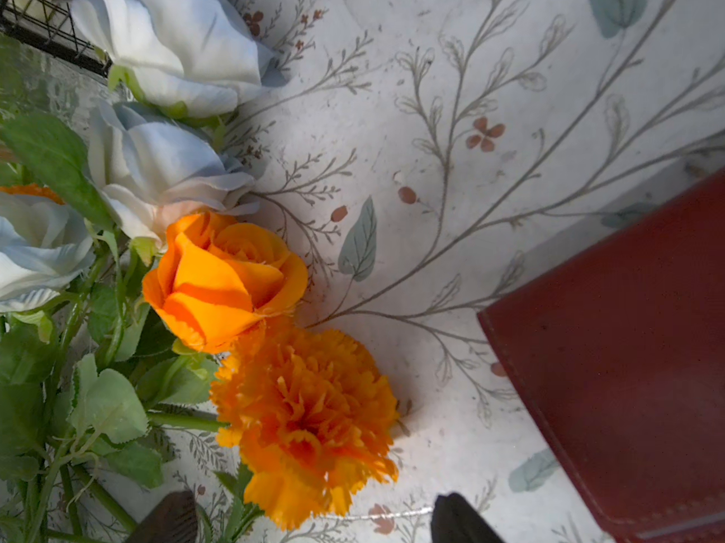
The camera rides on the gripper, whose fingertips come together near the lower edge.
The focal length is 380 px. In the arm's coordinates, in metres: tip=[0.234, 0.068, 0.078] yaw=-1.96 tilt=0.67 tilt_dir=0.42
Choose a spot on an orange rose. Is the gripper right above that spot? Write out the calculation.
Orange rose: pixel (224, 277)
Where the gripper would land: (372, 459)
Gap right in the image ≈ -0.054 m
Gap up in the image ≈ 0.057 m
Image right, in the arm's axes = (cos(yaw), sin(yaw)) = (cos(-1.96), sin(-1.96)) = (-0.379, -0.925)
Image up, in the arm's axes = (-sin(yaw), cos(yaw)) = (0.925, -0.379)
Move = gap right * image right + gap up * image up = -0.054 * (-0.379, -0.925) + 0.057 * (0.925, -0.379) = (0.073, 0.028) m
New position = tip + move = (0.234, 0.068) + (0.073, 0.028) = (0.307, 0.096) m
Length of the move = sqrt(0.073^2 + 0.028^2) = 0.078 m
Lined up (within 0.02 m)? 0.078 >= 0.02, so no
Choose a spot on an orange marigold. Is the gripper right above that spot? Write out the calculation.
Orange marigold: pixel (307, 417)
Where the gripper would land: (372, 459)
Gap right in the image ≈ -0.021 m
Gap up in the image ≈ 0.012 m
Image right, in the arm's axes = (cos(yaw), sin(yaw)) = (cos(-1.96), sin(-1.96)) = (-0.379, -0.925)
Image up, in the arm's axes = (-sin(yaw), cos(yaw)) = (0.925, -0.379)
Move = gap right * image right + gap up * image up = -0.021 * (-0.379, -0.925) + 0.012 * (0.925, -0.379) = (0.019, 0.015) m
New position = tip + move = (0.234, 0.068) + (0.019, 0.015) = (0.253, 0.083) m
Length of the move = sqrt(0.019^2 + 0.015^2) = 0.024 m
Lined up (within 0.02 m)? 0.024 >= 0.02, so no
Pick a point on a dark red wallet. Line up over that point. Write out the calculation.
Dark red wallet: pixel (697, 347)
Where the gripper would land: (372, 459)
Gap right in the image ≈ 0.082 m
Gap up in the image ≈ 0.040 m
Image right, in the arm's axes = (cos(yaw), sin(yaw)) = (cos(-1.96), sin(-1.96)) = (-0.379, -0.925)
Image up, in the arm's axes = (-sin(yaw), cos(yaw)) = (0.925, -0.379)
Move = gap right * image right + gap up * image up = 0.082 * (-0.379, -0.925) + 0.040 * (0.925, -0.379) = (0.006, -0.091) m
New position = tip + move = (0.234, 0.068) + (0.006, -0.091) = (0.240, -0.023) m
Length of the move = sqrt(0.006^2 + (-0.091)^2) = 0.091 m
Lined up before the move (within 0.02 m)? 0.091 >= 0.02, so no
